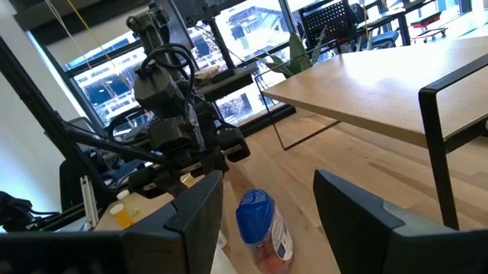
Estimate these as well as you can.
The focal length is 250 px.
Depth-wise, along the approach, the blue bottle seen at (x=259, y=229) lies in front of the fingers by 4 inches.
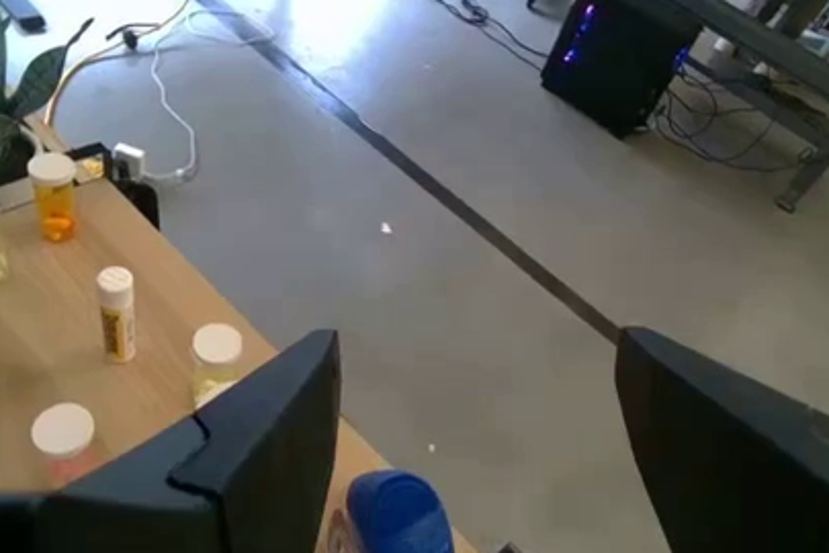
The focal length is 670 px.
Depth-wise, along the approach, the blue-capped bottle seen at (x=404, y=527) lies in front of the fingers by 5 inches.
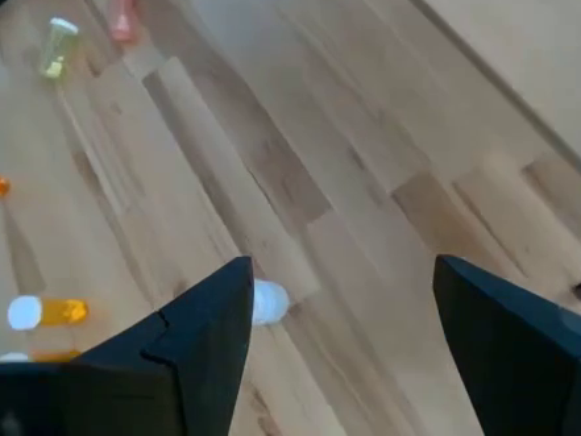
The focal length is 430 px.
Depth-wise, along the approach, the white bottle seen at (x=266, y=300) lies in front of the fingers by 7 inches.
